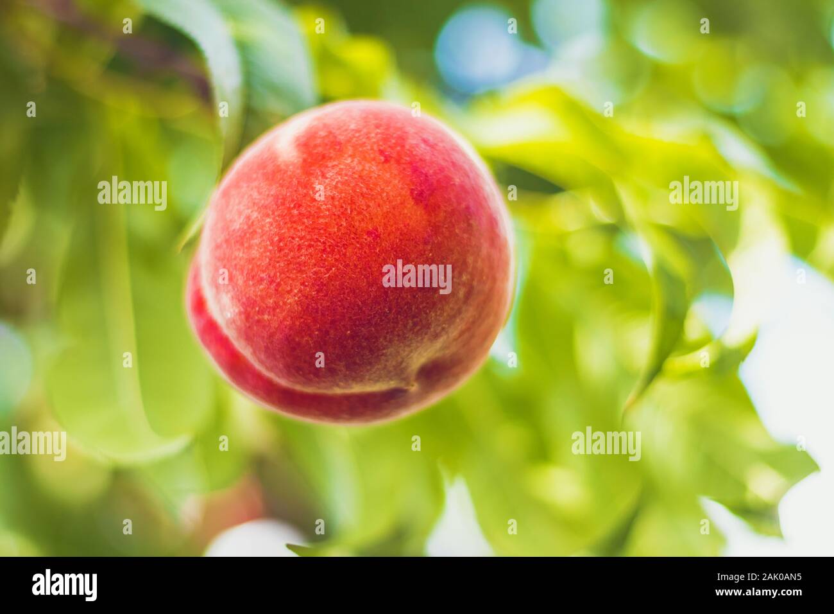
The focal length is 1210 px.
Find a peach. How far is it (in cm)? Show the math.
Pixel: (353, 266)
Edge pixels: (224, 374), (476, 158)
Span in pixels = sqrt((476 - 224)^2 + (374 - 158)^2) = 332 px
True span: about 7.0 cm
Depth = focal length * true span / span in pixels = 1210 * 7.0 / 332 = 25.5 cm
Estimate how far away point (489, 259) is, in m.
0.26
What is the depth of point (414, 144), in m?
0.26
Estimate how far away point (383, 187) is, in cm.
25.0
